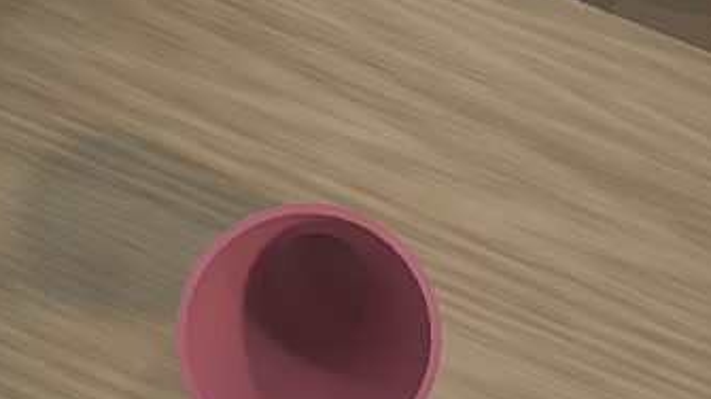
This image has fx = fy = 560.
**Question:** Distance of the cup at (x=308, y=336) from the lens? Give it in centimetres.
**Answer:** The depth is 24.8 centimetres.

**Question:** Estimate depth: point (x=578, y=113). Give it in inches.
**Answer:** It's roughly 10.1 inches from the lens.

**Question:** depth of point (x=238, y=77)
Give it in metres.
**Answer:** Somewhere near 0.250 metres.

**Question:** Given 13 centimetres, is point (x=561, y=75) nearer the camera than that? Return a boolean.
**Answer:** false

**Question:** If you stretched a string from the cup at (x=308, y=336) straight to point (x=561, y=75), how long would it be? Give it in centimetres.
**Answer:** It comes to 16.3 centimetres.

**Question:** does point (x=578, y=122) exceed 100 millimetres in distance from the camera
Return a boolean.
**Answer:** true

